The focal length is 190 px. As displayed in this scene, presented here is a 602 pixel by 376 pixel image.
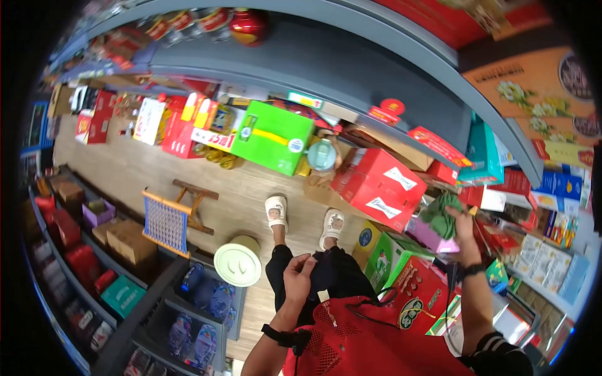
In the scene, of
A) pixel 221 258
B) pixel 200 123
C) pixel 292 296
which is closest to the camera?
pixel 292 296

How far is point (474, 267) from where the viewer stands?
0.300 metres

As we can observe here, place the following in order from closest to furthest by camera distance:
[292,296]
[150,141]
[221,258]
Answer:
[292,296] < [150,141] < [221,258]

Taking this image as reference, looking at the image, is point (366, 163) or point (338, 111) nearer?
point (338, 111)

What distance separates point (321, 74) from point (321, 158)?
0.822 feet

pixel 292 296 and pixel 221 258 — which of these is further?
pixel 221 258

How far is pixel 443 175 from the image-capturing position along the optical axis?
1.969ft

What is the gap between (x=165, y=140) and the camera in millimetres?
702

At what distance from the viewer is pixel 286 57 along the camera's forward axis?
415 mm

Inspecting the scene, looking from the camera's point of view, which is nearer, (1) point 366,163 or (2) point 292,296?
(2) point 292,296

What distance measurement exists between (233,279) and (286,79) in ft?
2.992

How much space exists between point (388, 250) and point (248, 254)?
2.096 feet

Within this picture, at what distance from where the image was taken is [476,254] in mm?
311

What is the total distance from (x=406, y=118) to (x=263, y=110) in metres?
0.415

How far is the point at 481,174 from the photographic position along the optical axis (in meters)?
0.520

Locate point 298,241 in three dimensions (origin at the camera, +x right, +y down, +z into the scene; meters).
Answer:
(-0.085, 0.294, 1.086)

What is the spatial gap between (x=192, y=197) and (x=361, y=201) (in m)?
0.931

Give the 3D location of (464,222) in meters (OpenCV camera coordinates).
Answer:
(0.363, 0.078, 0.357)

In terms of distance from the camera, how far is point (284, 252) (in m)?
0.856

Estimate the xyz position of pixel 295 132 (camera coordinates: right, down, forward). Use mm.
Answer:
(-51, -159, 524)

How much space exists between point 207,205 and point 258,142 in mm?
683

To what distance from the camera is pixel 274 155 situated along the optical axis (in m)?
0.534

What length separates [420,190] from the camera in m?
0.539
